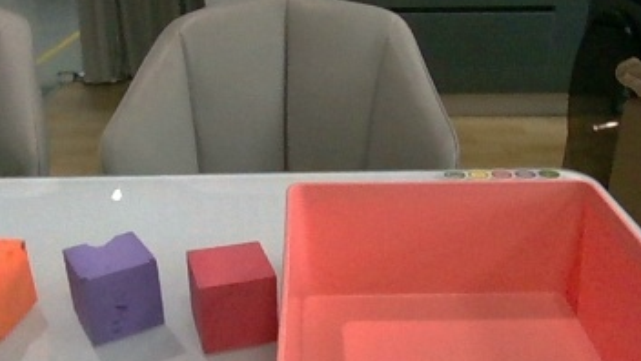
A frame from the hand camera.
To slide the purple cube at column 113, row 279 to the nearest side edge of the photo, which way should it move, left or right?
(1) right
(2) left
-> (2) left
From the viewpoint of someone looking out from the camera, is the purple cube at column 113, row 279 on their left or right?
(1) right
(2) left
-> (2) left
